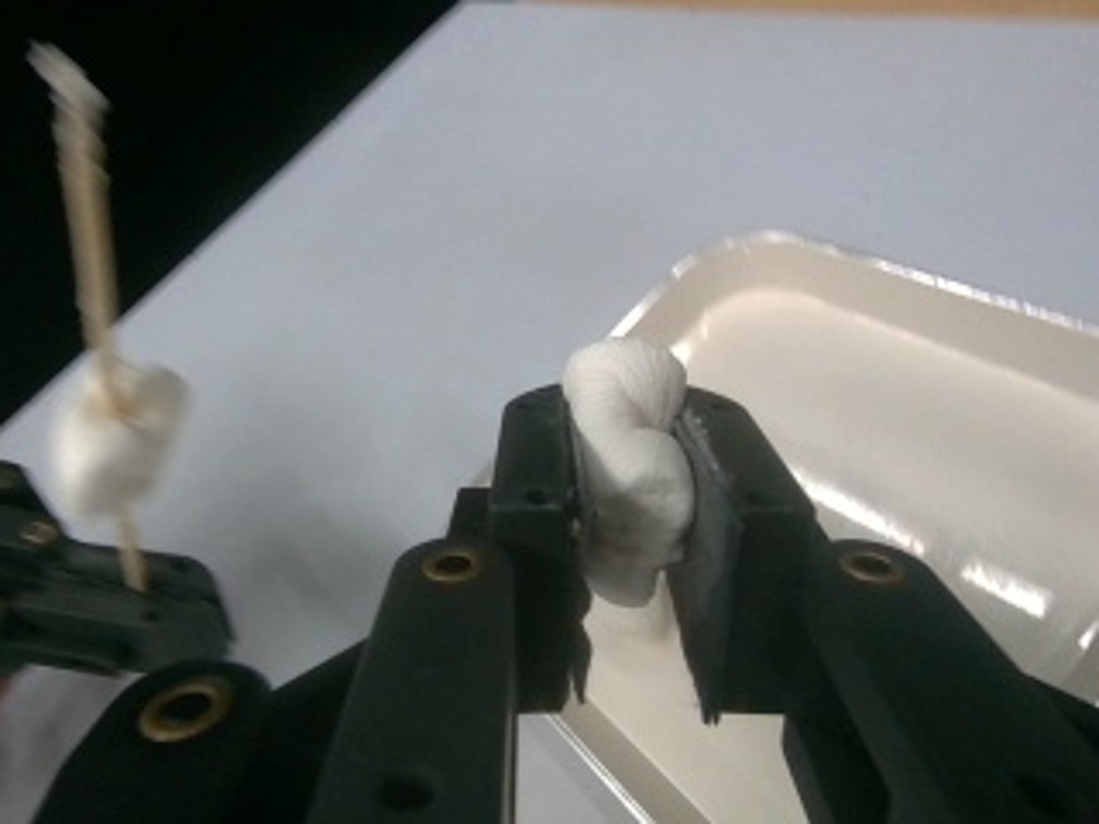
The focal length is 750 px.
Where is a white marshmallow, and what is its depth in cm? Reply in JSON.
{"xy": [623, 382], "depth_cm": 10.4}
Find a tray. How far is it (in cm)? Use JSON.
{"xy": [1007, 441], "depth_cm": 18.3}
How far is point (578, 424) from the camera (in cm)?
9.9
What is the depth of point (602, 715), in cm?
18.8
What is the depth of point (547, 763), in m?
0.19
